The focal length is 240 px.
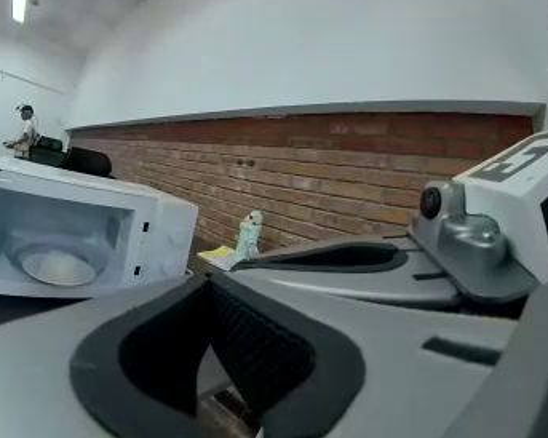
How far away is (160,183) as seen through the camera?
5.007 ft

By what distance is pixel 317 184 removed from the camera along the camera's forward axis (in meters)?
0.982

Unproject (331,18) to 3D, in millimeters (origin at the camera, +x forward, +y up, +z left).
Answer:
(775, 762, -281)

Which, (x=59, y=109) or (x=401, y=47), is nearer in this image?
(x=401, y=47)

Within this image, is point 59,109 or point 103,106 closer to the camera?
point 103,106

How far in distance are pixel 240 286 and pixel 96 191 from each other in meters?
0.426

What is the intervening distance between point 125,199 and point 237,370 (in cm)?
44.6

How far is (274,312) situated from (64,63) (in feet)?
17.100

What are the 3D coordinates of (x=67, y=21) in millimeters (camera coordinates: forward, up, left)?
(1943, 2893, 2988)

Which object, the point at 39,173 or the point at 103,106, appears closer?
the point at 39,173

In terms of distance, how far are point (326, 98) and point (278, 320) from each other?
88.6 cm

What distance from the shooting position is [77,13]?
183.1 centimetres

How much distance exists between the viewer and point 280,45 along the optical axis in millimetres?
901

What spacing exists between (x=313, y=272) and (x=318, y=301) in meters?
0.031

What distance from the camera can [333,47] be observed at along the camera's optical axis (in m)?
0.786

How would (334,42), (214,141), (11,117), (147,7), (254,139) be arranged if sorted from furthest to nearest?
(11,117)
(147,7)
(214,141)
(254,139)
(334,42)

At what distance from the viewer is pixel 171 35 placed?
1.371 meters

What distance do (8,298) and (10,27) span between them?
16.685 ft

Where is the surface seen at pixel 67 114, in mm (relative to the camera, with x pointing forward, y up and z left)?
(3007, 1739, 3641)

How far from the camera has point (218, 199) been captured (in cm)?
124.1

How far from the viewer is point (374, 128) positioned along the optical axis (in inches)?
33.89

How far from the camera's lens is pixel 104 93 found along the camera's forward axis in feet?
6.692

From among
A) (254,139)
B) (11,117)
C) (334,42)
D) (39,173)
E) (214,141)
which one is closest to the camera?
(39,173)
